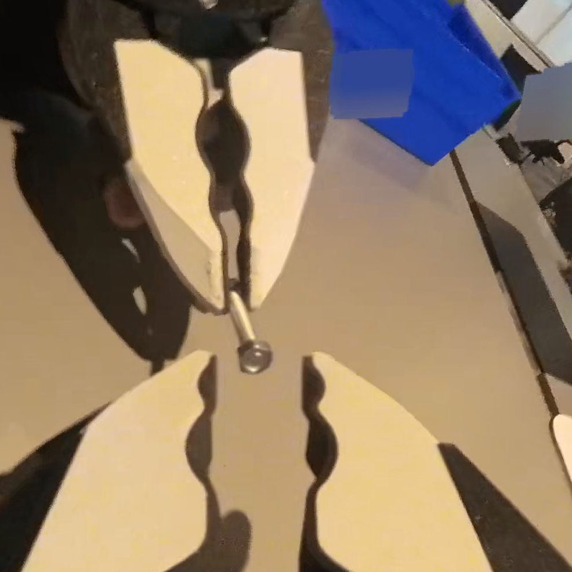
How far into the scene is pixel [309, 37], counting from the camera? 19.2 centimetres
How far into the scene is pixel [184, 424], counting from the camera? 9.1 centimetres
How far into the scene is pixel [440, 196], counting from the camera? 54.4 centimetres
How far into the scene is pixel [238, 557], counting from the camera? 16.5 centimetres
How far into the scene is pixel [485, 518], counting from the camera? 7.1 centimetres
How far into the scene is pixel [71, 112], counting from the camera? 28.1 centimetres
